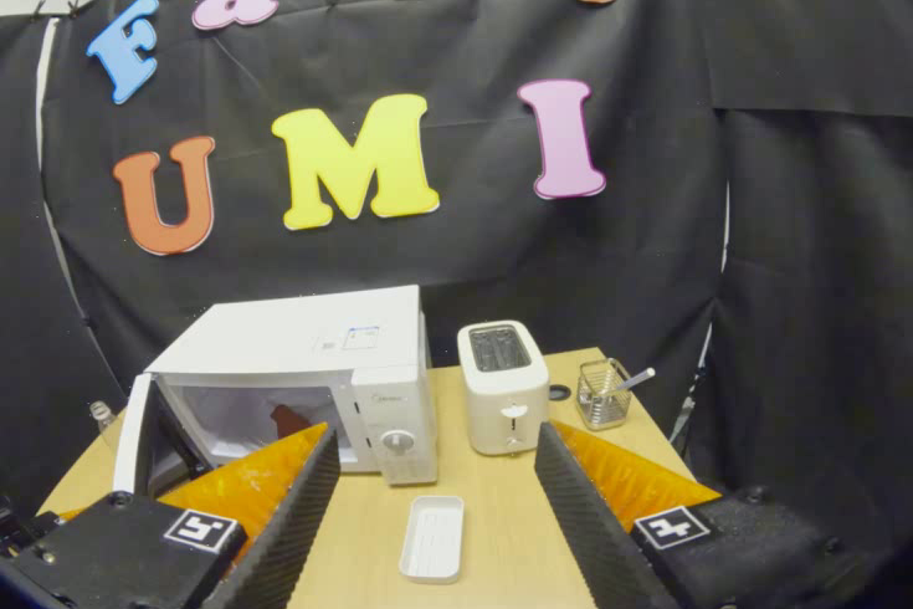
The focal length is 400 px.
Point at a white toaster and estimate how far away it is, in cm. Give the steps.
Pixel: (504, 385)
Opposite edges: (465, 392), (548, 382)
Apparent span = √((548 - 465)² + (392 - 382)²) = 84 px
True span ≈ 12.3 cm
Distance = focal length · true span / apparent span = 400 · 12.3 / 84 = 58.6 cm
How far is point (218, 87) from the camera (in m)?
0.753
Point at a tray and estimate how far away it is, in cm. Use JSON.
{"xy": [432, 537], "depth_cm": 42.5}
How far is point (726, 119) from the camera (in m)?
0.688
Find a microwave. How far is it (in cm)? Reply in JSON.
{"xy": [318, 379], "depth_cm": 47.9}
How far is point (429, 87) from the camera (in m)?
0.792
